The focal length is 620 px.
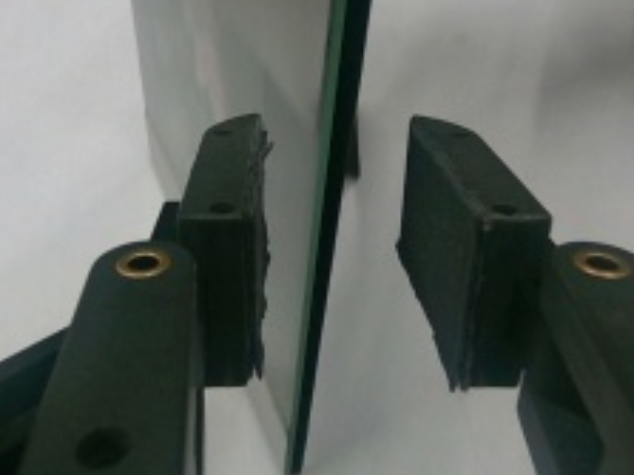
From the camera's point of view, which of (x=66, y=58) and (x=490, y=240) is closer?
(x=490, y=240)

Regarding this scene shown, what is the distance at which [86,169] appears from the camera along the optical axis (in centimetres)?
28.7

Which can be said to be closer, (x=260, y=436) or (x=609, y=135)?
(x=260, y=436)

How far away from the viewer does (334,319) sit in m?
0.221

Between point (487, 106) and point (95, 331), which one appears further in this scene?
point (487, 106)

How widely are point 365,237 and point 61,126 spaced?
0.575ft

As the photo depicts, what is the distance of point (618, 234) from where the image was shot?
225 millimetres

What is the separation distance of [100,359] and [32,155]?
0.894 feet

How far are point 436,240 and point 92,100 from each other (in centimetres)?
27.4

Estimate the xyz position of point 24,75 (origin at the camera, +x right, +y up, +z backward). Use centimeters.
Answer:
(-16.9, 9.3, -34.4)

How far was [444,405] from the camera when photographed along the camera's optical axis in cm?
19.6

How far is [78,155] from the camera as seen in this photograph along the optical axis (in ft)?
0.967

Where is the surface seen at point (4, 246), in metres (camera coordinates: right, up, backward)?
(-0.137, -0.004, -0.265)

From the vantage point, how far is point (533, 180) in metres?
0.245

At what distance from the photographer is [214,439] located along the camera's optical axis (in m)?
0.200

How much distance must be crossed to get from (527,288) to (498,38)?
251 mm

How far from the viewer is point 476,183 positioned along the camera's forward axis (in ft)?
0.287

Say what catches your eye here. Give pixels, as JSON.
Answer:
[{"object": "panel", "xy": [248, 27]}]
